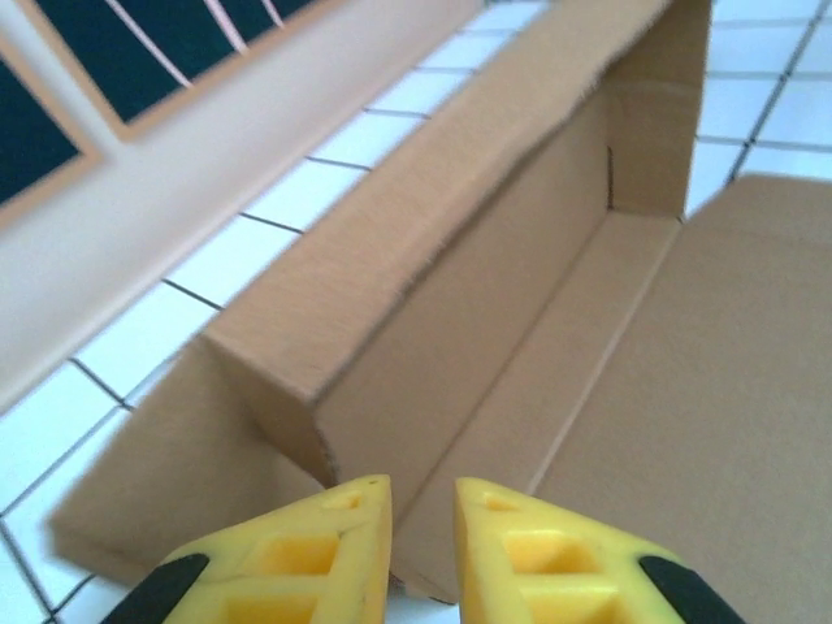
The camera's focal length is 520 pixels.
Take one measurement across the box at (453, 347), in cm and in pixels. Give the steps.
True span ≈ 21.4 cm
Edge pixels: (438, 596), (471, 83)
Apparent span = √((471 - 438)² + (596 - 83)²) = 514 px
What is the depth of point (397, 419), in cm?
22.5
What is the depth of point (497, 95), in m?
0.18
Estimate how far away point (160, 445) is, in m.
0.14
